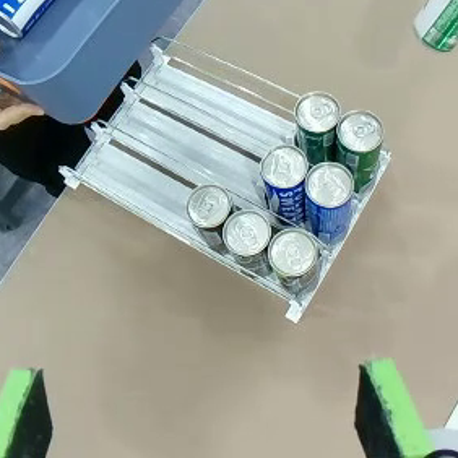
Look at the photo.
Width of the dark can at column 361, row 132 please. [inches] 1.8
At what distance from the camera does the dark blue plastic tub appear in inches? 21.5
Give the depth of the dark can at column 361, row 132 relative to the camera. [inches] 24.4
